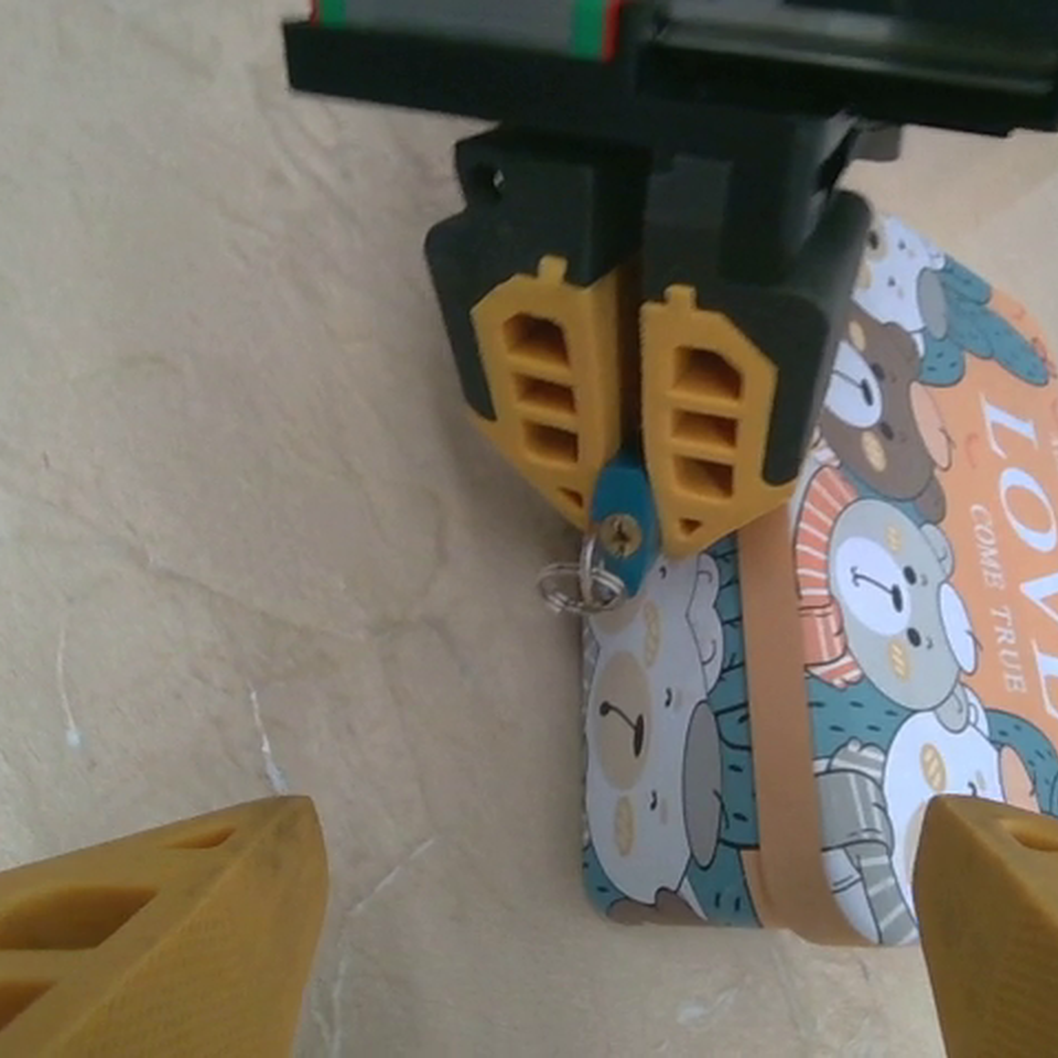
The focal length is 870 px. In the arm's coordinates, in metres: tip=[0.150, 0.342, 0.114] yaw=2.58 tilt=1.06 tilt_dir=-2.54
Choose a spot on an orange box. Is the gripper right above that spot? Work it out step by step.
Orange box: pixel (1017, 574)
Spot straight below the gripper: (325, 885)
Error right in the image ≈ 0.132 m
Error up in the image ≈ 0.071 m
Image right, in the arm's axes = (cos(yaw), sin(yaw)) = (cos(2.58), sin(2.58)) = (-0.846, 0.533)
Image up, in the arm's axes = (-sin(yaw), cos(yaw)) = (-0.533, -0.846)
Move = error right × image right + error up × image up = 0.132 × (-0.846, 0.533) + 0.071 × (-0.533, -0.846) = (-0.150, 0.010) m
Goal = tip + move = (0.150, 0.342) + (-0.150, 0.010) = (0.000, 0.352) m
Length of the move = √((-0.150)² + 0.010²) = 0.150 m
Lined up (within 0.02 m)? 0.150 ≥ 0.02, so no
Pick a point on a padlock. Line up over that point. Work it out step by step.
Padlock: pixel (622, 525)
Spot straight below the gripper: (325, 885)
Error right in the image ≈ 0.022 m
Error up in the image ≈ 0.057 m
Image right, in the arm's axes = (cos(yaw), sin(yaw)) = (cos(2.58), sin(2.58)) = (-0.846, 0.533)
Image up, in the arm's axes = (-sin(yaw), cos(yaw)) = (-0.533, -0.846)
Move = error right × image right + error up × image up = 0.022 × (-0.846, 0.533) + 0.057 × (-0.533, -0.846) = (-0.049, -0.036) m
Goal = tip + move = (0.150, 0.342) + (-0.049, -0.036) = (0.101, 0.306) m
Length of the move = √((-0.049)² + (-0.036)²) = 0.061 m
Already lined up (within 0.02 m)? 0.061 ≥ 0.02, so no
